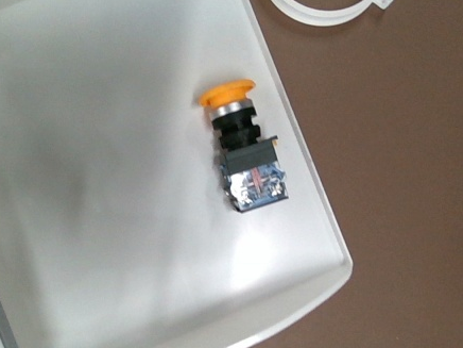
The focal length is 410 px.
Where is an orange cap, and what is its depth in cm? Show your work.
Location: (232, 92)
Opposite edges: (199, 102), (253, 85)
Size in the image = √((253 − 199)² + (102 − 85)²) = 57 px
True size ≈ 3.7 cm
Distance from the camera = focal length × true size ÷ size in the image = 410 × 3.7 ÷ 57 = 26.6 cm
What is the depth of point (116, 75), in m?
0.311
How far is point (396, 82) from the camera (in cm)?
49.6
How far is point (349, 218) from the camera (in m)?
0.498
